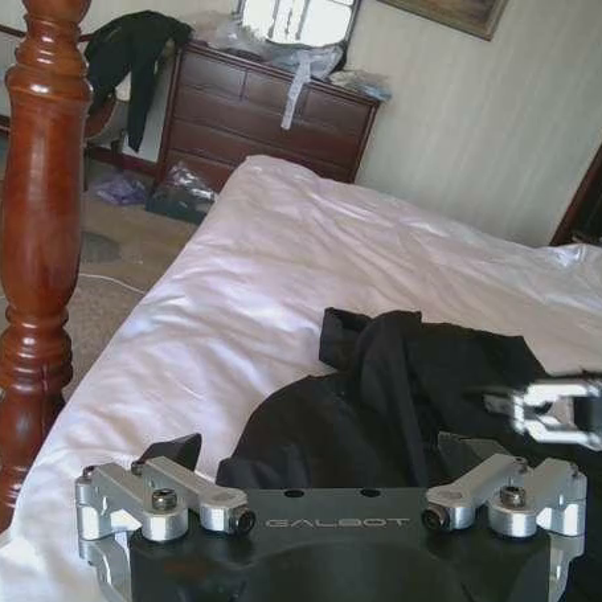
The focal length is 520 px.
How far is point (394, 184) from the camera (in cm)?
357.2
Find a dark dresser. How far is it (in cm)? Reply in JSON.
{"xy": [228, 98], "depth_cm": 290.5}
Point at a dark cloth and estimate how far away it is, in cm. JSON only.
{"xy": [125, 46], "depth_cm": 249.2}
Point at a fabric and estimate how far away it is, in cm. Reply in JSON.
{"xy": [293, 244], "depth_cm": 96.3}
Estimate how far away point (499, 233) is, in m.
3.703
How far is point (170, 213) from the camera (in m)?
2.868
